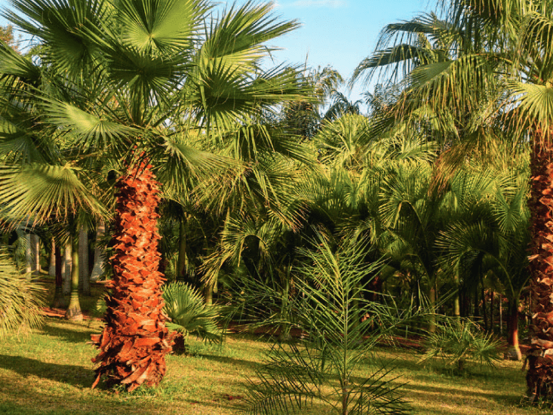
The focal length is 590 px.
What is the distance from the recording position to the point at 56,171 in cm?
797

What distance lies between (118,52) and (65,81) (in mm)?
1911

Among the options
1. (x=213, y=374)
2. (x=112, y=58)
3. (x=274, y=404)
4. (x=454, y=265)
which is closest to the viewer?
(x=274, y=404)

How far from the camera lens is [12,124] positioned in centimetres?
796

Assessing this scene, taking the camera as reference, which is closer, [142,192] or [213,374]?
[142,192]

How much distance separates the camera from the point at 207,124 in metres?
7.63

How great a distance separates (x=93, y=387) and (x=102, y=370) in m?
0.30

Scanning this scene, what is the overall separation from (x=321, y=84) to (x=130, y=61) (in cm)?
440

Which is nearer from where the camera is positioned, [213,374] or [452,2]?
[452,2]

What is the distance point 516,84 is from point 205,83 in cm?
403

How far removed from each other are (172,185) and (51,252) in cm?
1952

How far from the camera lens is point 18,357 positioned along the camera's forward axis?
11.2m

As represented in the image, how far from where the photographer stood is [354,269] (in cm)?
501

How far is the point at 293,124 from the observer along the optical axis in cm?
878

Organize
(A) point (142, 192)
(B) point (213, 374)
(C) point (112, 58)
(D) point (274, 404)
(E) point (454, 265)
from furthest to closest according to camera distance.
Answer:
(E) point (454, 265), (B) point (213, 374), (A) point (142, 192), (C) point (112, 58), (D) point (274, 404)

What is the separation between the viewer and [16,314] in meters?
8.47

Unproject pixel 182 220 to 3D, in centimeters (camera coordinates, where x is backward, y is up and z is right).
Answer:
(-1471, -32, -230)

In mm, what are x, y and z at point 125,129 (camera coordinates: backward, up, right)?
(-7587, 1000, -1927)

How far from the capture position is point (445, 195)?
44.3ft

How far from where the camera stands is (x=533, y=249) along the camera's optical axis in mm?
8864

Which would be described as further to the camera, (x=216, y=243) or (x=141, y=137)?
(x=216, y=243)

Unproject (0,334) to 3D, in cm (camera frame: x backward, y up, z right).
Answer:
(-865, -181, -393)

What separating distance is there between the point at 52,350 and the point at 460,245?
863 centimetres
